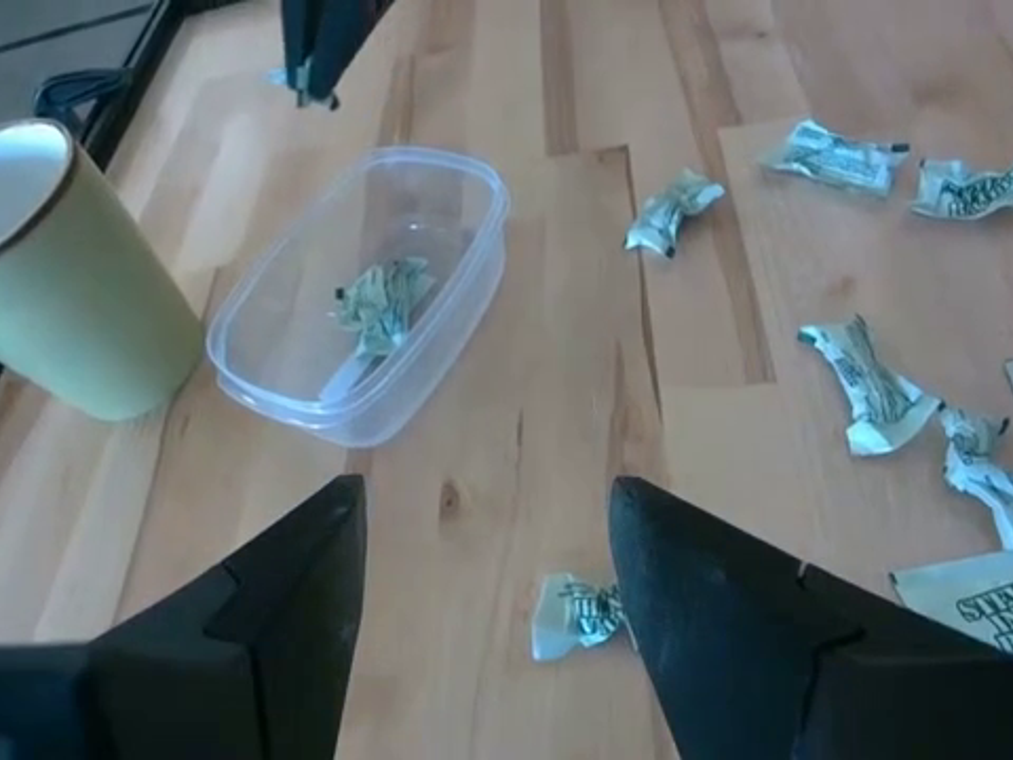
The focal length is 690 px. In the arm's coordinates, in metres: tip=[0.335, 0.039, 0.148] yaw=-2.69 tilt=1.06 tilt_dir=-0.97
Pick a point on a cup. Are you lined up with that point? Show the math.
Cup: at (7, 245)
Going straight down, the gripper lands at: (577, 725)
Error right in the image ≈ -0.176 m
Error up in the image ≈ 0.143 m
Image right, in the arm's axes = (cos(yaw), sin(yaw)) = (cos(-2.69), sin(-2.69)) = (-0.900, -0.436)
Image up, in the arm's axes = (-sin(yaw), cos(yaw)) = (0.436, -0.900)
Move = error right × image right + error up × image up = -0.176 × (-0.900, -0.436) + 0.143 × (0.436, -0.900) = (0.221, -0.052) m
New position = tip + move = (0.335, 0.039) + (0.221, -0.052) = (0.556, -0.013) m
Distance to move = √(0.221² + (-0.052)²) = 0.227 m
Lined up (within 0.02 m)? 0.227 ≥ 0.02, so no
